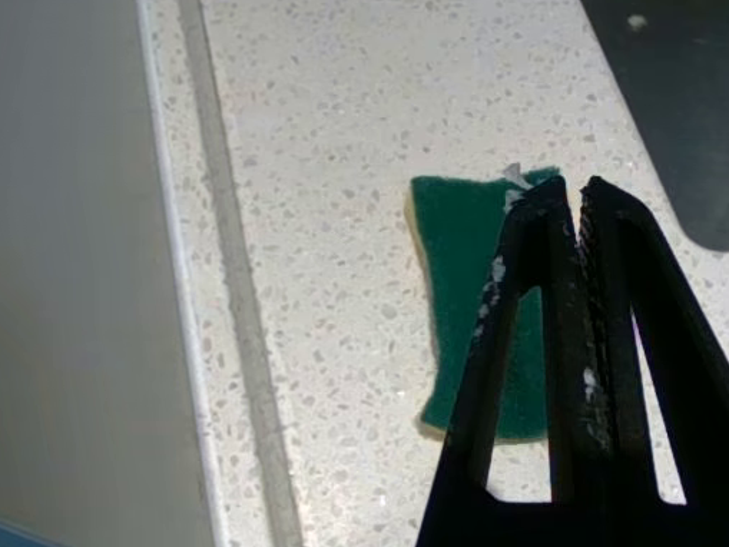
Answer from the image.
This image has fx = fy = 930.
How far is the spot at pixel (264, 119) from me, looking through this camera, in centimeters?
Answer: Roughly 36.7 centimeters.
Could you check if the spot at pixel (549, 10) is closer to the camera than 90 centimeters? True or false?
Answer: true
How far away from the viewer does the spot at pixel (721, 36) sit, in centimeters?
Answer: Its depth is about 63.2 centimeters.
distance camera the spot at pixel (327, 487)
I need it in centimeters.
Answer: I'd say 30.8 centimeters.
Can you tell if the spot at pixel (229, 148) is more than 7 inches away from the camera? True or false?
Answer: true
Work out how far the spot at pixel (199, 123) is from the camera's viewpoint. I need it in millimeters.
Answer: I'd estimate 353 millimeters.
